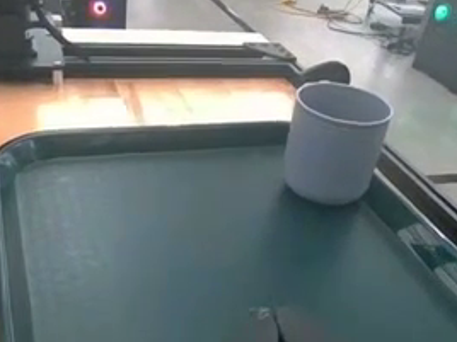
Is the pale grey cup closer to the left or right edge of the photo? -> Right
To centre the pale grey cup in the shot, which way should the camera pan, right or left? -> Right
